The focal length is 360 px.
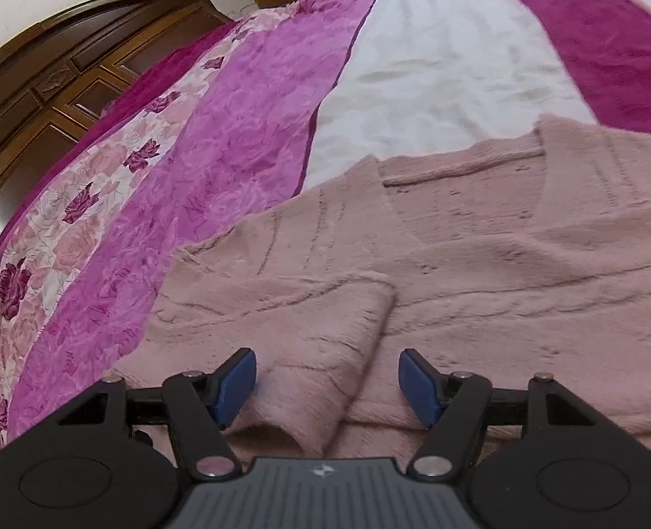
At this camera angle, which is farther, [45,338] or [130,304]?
[45,338]

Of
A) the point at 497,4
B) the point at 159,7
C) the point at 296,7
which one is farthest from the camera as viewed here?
the point at 159,7

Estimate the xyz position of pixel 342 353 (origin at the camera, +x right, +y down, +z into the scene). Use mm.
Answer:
(7, 38, 155)

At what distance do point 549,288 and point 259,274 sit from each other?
0.671ft

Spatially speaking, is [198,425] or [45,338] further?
[45,338]

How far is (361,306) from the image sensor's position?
182 mm

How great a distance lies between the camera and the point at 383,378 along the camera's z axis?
0.165m

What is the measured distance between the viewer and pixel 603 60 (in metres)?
0.239

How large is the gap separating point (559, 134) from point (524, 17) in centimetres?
27.1

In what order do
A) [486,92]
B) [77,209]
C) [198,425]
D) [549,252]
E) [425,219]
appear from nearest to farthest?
[198,425] < [549,252] < [425,219] < [486,92] < [77,209]

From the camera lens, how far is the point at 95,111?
917 millimetres

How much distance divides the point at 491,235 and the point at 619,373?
10.7cm

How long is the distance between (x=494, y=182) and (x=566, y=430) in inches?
8.12

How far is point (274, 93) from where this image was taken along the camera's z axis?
1.795ft

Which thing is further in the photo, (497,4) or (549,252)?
(497,4)

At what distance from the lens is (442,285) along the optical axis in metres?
0.189

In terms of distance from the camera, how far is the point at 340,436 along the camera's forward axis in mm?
161

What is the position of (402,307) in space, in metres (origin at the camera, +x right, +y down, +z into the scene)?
(0.041, 0.023, 0.191)

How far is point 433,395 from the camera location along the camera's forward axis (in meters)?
0.093

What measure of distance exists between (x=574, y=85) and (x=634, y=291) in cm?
22.3

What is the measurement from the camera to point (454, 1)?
47.7cm

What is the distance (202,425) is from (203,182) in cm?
40.1

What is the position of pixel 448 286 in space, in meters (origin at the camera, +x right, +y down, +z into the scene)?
(0.065, 0.011, 0.187)
